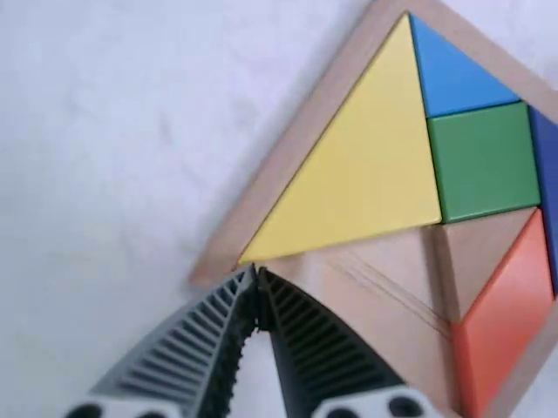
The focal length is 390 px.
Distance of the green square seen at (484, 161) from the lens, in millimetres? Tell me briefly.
Roughly 132 millimeters.
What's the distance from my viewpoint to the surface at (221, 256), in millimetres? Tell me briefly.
Depth: 128 millimeters.
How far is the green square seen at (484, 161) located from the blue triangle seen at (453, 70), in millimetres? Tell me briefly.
Around 32 millimeters, point to point.
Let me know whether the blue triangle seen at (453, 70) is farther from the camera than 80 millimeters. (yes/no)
yes
